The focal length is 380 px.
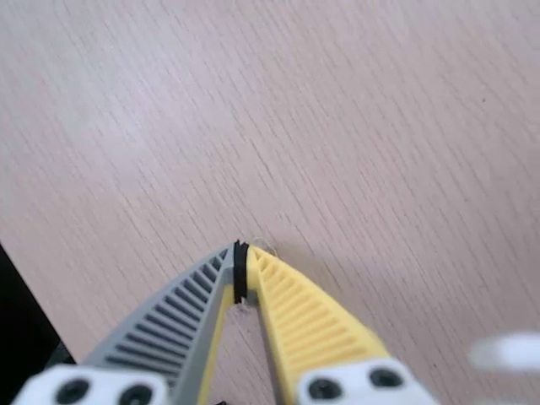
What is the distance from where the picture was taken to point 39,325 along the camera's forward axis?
15.6 cm

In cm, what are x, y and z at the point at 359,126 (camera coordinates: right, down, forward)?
(3.3, -2.3, 12.7)

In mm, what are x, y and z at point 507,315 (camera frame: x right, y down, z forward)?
(83, 40, 130)

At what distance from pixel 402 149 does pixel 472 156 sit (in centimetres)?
2.2

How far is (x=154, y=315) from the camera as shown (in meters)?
0.091

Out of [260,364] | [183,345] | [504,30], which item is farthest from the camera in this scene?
[260,364]

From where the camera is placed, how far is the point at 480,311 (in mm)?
130

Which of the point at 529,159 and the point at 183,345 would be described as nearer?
the point at 183,345

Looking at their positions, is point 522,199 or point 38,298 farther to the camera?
point 38,298

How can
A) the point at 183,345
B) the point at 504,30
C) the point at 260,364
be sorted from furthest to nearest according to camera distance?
the point at 260,364
the point at 504,30
the point at 183,345

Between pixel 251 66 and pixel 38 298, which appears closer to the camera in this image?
pixel 251 66

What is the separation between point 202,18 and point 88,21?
0.041 metres

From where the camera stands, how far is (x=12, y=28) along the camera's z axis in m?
0.137

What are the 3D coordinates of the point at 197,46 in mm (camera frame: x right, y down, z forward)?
(-21, -51, 130)

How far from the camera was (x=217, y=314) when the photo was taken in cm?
9.8

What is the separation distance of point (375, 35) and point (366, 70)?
0.036 feet

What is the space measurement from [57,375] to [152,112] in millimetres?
90

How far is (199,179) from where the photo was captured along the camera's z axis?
0.137m

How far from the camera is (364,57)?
0.408 ft

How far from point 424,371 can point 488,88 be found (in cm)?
9.8

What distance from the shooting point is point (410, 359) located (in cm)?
13.5

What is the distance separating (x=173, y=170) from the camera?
0.451ft

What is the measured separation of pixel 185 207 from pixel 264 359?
63 mm
